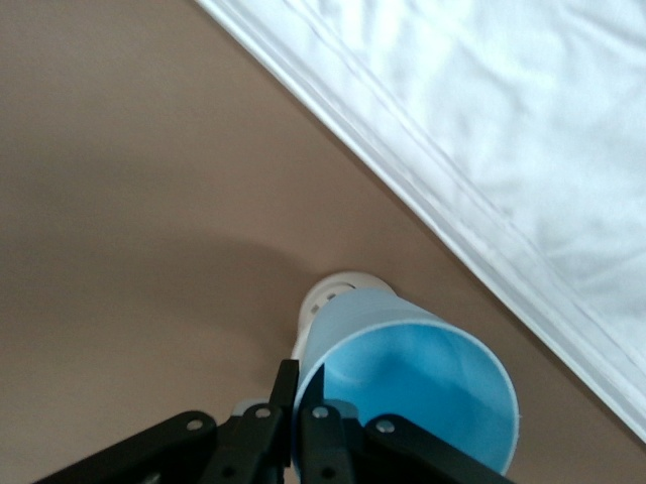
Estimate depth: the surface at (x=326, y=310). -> 18.6 cm from the camera.
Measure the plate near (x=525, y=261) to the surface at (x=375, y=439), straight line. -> I can't see the plate here.
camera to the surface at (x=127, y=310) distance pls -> That's 32.7 cm.
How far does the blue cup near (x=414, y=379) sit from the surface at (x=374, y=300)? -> I get 5.6 cm.
